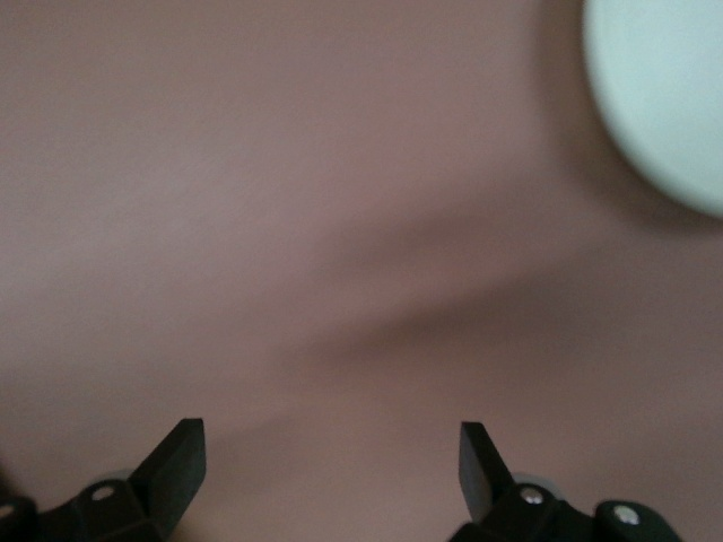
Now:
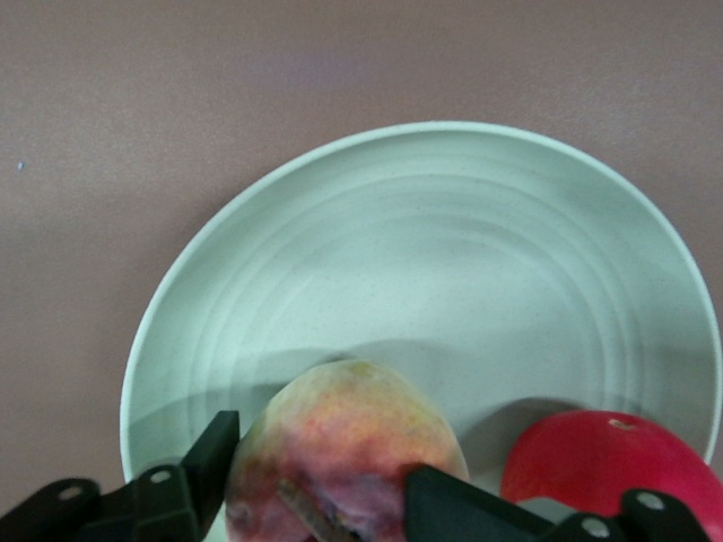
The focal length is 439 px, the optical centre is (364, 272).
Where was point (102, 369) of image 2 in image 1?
[518, 63]
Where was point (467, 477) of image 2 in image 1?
on the gripper
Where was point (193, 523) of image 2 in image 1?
on the gripper
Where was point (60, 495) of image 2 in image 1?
on the gripper
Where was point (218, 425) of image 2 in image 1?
on the gripper
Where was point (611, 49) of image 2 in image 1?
out of view
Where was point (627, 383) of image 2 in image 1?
out of view
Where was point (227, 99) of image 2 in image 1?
out of view
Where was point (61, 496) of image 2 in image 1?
on the gripper
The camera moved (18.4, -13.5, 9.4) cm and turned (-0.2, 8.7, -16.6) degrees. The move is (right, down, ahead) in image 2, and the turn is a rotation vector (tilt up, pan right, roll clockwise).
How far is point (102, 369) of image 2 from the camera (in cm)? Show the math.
In image 1: (518, 63)
Lens distortion: small
Without the rotation = (518, 63) rotated by (0.2, -8.7, 16.6) degrees = (497, 112)
Parallax in x = 497 − 102 = 395 px
Pixels from centre = 497 − 364 = 133 px
Depth = (focal length × move right − pixels from centre × move ahead) ÷ parallax = (439 × 18.4 − 133 × 9.4) ÷ 395 = (8077.6 − 1250.2) ÷ 395 = 6827.4 ÷ 395 = 17.3 cm
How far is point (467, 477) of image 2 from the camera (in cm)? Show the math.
In image 1: it moves with the camera, so can't triangulate
Depth ≈ 11.2 cm
